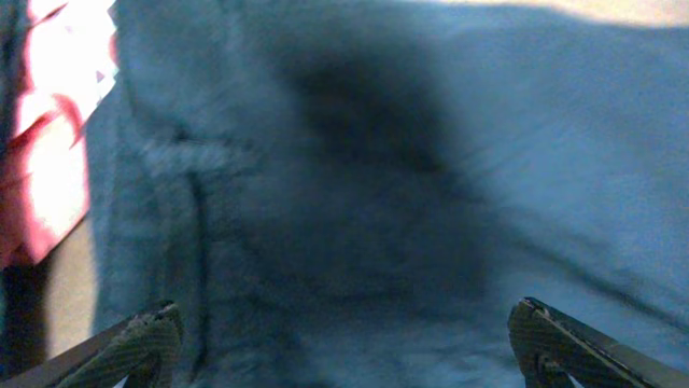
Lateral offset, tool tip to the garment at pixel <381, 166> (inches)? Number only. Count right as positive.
0.8
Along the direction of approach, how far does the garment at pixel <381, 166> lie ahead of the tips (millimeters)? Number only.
117
